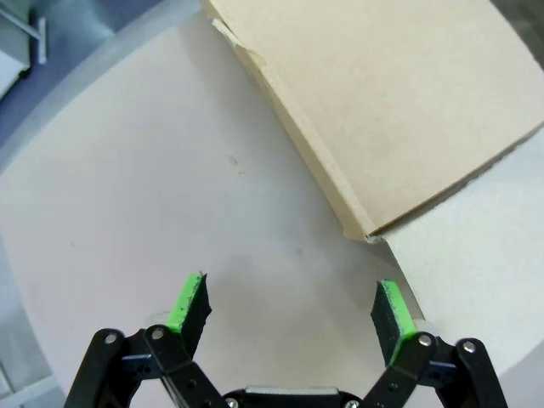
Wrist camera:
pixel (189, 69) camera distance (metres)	0.27
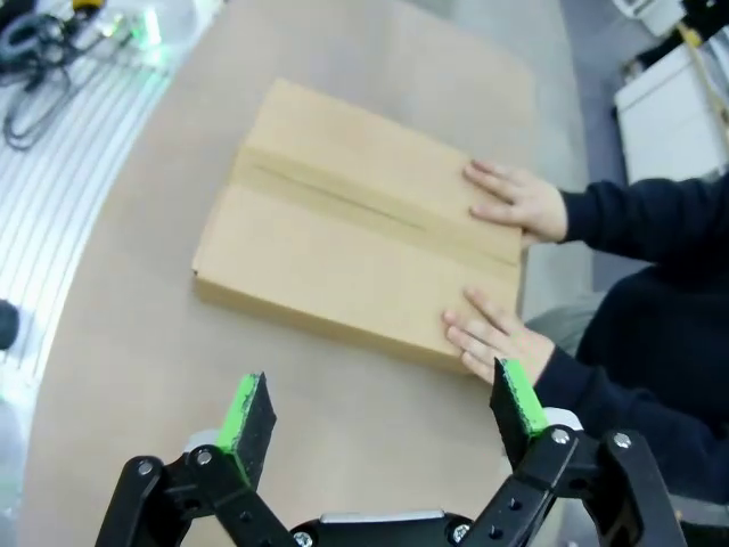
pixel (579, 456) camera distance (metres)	0.09
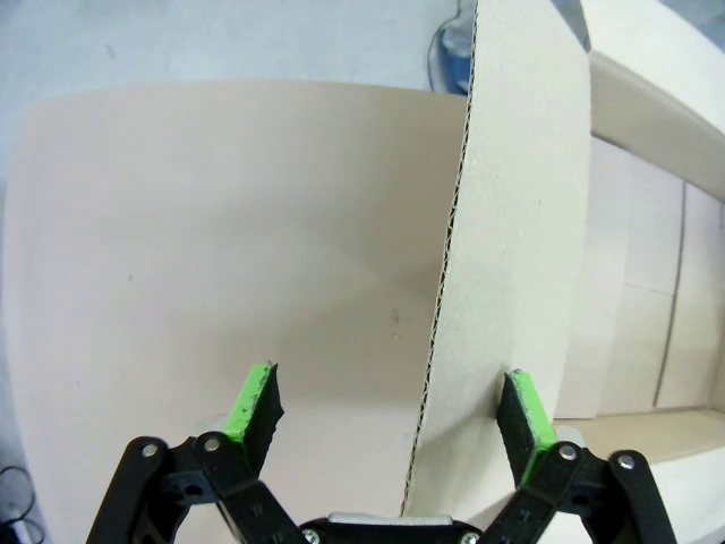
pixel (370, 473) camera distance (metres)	0.29
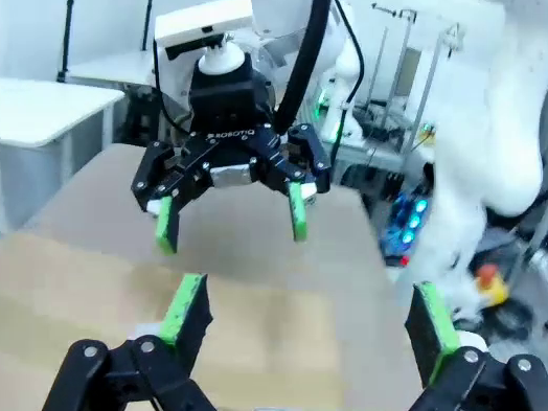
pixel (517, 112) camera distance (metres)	0.51
